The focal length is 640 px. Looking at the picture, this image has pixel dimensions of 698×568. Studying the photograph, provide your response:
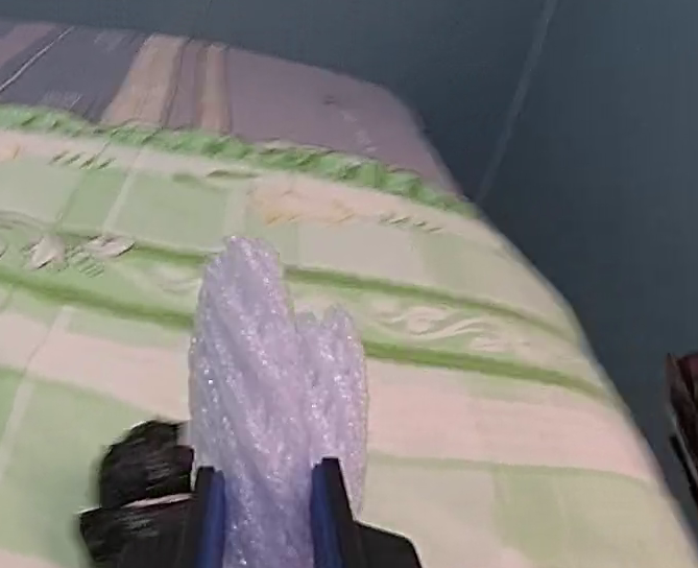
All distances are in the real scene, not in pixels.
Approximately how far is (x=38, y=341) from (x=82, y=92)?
0.735 meters

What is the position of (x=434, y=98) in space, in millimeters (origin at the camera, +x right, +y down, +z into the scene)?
(235, -492, 1655)

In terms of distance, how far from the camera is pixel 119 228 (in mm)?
533

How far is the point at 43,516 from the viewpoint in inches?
11.04

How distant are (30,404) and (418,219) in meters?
0.459

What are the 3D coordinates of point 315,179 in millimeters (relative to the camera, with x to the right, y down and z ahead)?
(-36, -118, 717)

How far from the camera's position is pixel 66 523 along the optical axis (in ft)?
0.923

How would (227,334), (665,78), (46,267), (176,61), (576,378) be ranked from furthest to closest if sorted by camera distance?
(176,61) → (665,78) → (576,378) → (46,267) → (227,334)

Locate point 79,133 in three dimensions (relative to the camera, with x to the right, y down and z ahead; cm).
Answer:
(-30.9, -18.1, 68.9)

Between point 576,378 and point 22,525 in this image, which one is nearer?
point 22,525

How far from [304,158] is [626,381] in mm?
668

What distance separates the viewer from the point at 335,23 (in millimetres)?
1528

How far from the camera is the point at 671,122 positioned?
104.2cm

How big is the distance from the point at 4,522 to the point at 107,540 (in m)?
0.064

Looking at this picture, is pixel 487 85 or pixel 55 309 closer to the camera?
pixel 55 309

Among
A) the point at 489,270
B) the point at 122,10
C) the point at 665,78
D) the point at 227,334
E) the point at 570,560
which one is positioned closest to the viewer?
the point at 227,334

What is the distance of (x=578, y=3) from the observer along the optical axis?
1.415 metres

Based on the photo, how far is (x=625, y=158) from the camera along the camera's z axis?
117.4 cm

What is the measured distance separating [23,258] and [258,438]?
0.417 metres

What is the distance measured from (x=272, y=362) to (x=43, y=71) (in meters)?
1.125

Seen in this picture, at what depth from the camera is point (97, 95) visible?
97.9 cm

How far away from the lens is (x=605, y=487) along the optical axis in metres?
0.399
